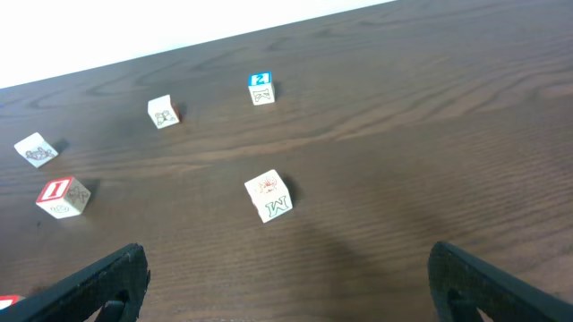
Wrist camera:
### moving the gripper right: does that increase its distance from the white cube located at x=261, y=88?
yes

### Quick check: is the white block located at x=32, y=148 more than 39 inches away from the fingertips on the gripper, as the crow flies?
no

### Does a forward translation of 6 inches leave the gripper's fingertips short of the point level with the white cube located at x=261, y=88?
yes

